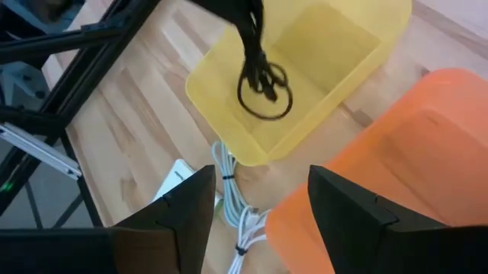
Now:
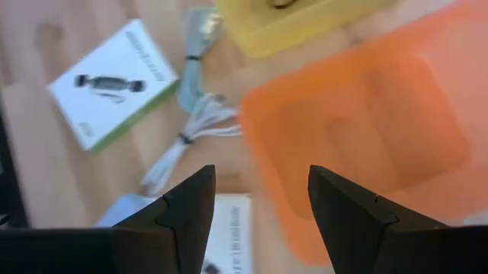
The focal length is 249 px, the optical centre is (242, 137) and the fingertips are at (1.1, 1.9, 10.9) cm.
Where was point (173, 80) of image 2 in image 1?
[217, 202]
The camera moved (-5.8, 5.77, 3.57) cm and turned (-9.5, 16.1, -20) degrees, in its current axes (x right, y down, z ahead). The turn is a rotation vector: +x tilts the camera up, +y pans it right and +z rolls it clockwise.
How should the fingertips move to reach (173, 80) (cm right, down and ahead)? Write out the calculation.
Same point in image 1: (217, 202)
Lens distortion: small
With the camera's turn undone = (217, 202) rotated by (9.5, -16.1, 20) degrees = (130, 138)
Disparity in y = 138 - 80 = 58 px
Pixels from centre = 138 - 137 = 1 px
Depth = (focal length · move down - pixels from centre · move ahead) / disparity = (249 · 5.77 - 1 · 3.57) / 58 = (1436.73 - 3.57) / 58 = 1433.16 / 58 = 24.7 cm
Right of the camera = (x - centre x) · depth / focal length = (173 - 242) · 24.7 / 249 = -6.8 cm
Down from the camera = (y - centre y) · depth / focal length = (80 - 137) · 24.7 / 249 = -5.7 cm
Offset = (right, down, depth) - fingertips = (-6.8, -5.7, 24.7) - (1.1, 1.9, 10.9) = (-7.9, -7.6, 13.8) cm
Between the fingers? no
